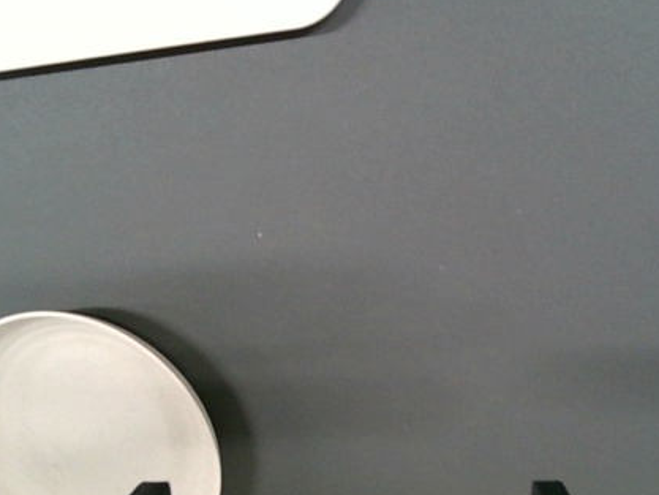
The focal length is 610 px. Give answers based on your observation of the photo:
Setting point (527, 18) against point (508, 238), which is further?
point (508, 238)

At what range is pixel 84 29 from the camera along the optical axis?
360 millimetres

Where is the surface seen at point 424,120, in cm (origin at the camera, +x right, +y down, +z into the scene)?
(5.2, -6.8, 33.3)

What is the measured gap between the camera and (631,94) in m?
0.305

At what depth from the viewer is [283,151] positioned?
355mm

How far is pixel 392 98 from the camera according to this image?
334mm

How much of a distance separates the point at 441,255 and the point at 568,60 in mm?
122

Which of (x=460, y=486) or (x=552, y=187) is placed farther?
(x=460, y=486)

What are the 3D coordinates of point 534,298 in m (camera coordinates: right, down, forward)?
(0.118, 0.029, 0.342)

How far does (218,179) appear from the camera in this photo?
14.49 inches

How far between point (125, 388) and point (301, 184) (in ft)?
0.603

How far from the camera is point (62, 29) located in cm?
36.2

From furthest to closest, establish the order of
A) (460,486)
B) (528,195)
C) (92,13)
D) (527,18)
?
(460,486), (92,13), (528,195), (527,18)

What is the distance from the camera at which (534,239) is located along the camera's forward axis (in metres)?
0.335

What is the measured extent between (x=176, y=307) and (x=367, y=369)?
5.03 inches

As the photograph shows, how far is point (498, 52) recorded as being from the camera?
0.316 metres

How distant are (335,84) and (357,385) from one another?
181 millimetres

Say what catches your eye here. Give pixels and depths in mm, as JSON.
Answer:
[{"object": "plate", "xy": [68, 426], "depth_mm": 431}]
